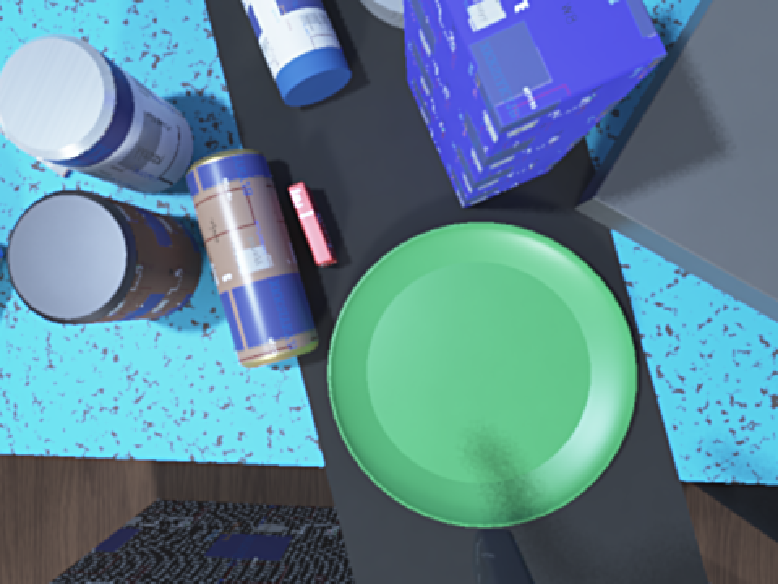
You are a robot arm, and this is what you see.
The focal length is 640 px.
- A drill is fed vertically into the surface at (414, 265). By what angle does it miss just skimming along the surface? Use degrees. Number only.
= 67
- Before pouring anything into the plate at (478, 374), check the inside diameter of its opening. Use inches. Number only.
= 8
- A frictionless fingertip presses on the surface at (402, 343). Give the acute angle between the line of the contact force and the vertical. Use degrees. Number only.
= 0
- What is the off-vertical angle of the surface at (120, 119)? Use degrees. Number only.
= 0
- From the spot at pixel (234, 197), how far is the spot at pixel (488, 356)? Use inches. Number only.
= 8
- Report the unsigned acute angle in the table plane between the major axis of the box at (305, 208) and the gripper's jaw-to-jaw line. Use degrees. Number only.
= 68
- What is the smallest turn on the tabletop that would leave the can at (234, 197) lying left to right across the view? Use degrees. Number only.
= 74
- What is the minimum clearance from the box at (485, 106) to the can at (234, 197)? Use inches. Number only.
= 4
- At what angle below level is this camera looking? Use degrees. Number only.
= 87
